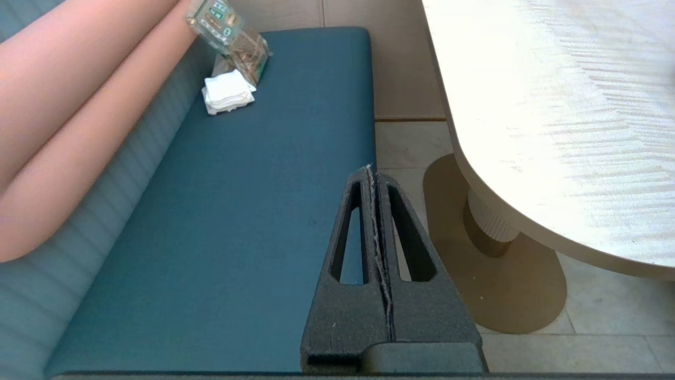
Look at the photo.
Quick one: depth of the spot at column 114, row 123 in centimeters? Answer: Around 66.4 cm.
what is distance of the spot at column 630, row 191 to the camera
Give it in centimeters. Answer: Around 32.1 cm.
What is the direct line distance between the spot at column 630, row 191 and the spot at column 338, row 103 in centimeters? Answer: Around 78.2 cm.
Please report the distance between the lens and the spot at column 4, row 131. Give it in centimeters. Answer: Around 47.6 cm.
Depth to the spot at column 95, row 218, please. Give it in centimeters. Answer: Around 70.8 cm.
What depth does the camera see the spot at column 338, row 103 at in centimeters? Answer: Around 100.4 cm.
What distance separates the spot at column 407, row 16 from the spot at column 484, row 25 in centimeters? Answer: Around 89.0 cm.
